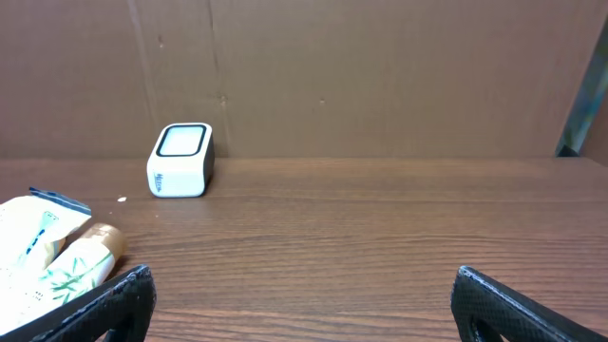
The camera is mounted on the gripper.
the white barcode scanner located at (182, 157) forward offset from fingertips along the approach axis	15 in
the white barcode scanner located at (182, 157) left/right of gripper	Left
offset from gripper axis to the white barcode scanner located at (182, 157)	8 in left, 5 in down
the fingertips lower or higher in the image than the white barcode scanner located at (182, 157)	Lower
